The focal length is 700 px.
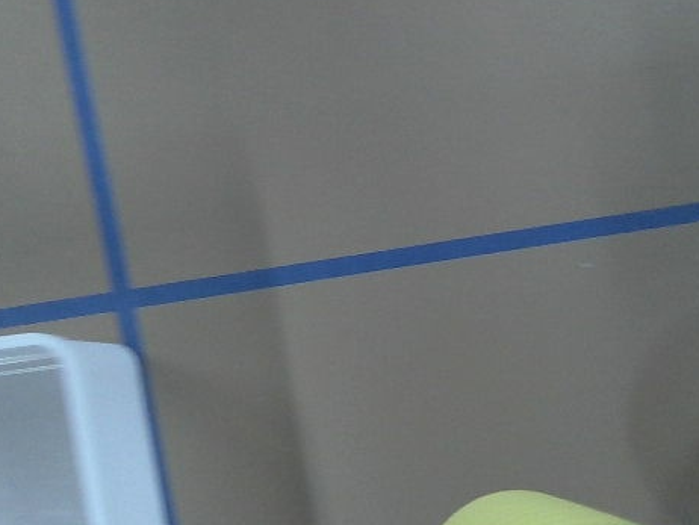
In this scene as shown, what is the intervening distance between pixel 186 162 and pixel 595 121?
21.4 cm

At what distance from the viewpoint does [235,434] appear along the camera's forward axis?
36.2cm

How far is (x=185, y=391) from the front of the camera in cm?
36.4

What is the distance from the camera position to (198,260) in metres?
0.368

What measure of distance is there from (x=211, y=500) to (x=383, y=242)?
160 millimetres

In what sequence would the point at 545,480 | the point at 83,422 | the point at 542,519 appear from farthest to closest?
1. the point at 545,480
2. the point at 83,422
3. the point at 542,519

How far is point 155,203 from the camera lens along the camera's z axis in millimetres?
370

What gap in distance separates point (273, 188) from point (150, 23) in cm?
10.6

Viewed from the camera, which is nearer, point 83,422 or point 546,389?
point 83,422

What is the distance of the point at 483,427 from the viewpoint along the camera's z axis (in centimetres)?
36.0

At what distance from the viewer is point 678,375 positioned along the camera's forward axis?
1.183 feet

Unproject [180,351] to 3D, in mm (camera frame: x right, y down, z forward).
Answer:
(-87, 46, 365)

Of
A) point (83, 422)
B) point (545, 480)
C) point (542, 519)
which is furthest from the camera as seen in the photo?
point (545, 480)

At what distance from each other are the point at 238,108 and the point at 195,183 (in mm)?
45

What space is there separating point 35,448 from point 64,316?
2.71 inches

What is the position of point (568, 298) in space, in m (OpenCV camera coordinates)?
(0.114, 0.019, 0.363)

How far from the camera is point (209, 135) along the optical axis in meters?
0.371

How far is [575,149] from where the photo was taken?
36.8 centimetres

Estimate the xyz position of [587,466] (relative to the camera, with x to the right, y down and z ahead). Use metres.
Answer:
(0.124, 0.107, 0.358)

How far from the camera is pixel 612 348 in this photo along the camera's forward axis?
0.362 m

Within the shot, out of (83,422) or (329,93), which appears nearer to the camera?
(83,422)

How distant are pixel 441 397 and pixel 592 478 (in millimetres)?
90
